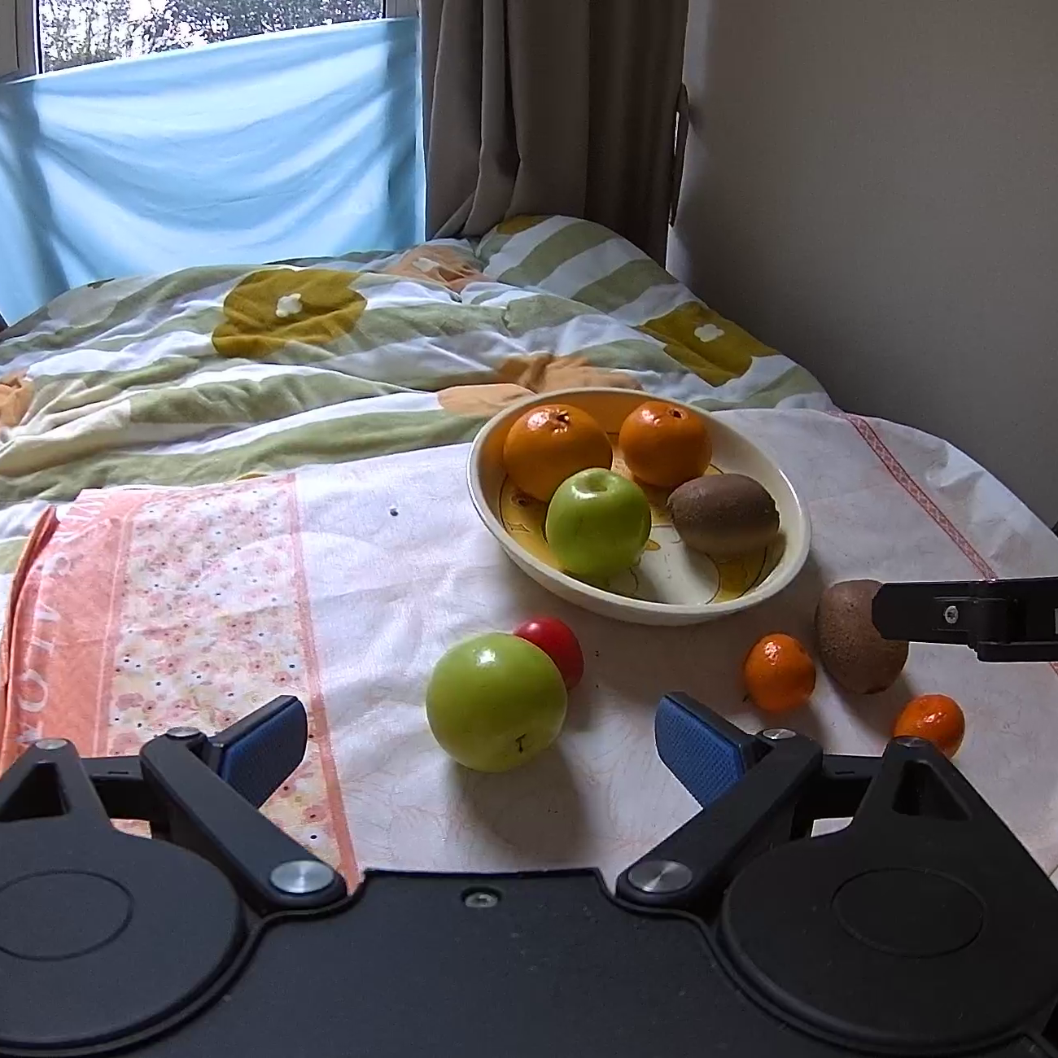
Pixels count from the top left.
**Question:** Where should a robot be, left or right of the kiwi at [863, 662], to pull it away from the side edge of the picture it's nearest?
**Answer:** left

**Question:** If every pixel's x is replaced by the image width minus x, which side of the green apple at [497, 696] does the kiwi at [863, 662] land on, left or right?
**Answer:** left

